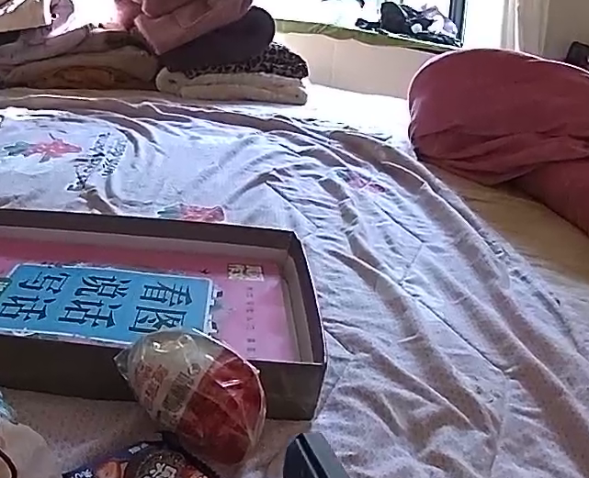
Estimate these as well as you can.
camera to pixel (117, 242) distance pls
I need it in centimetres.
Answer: 50.3
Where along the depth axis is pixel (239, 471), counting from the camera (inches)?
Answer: 10.4
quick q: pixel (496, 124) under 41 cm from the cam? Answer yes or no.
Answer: no
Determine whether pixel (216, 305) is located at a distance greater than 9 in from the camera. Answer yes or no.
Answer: yes
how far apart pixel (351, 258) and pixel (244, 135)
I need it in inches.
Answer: 17.8
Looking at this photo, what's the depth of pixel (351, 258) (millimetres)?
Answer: 554
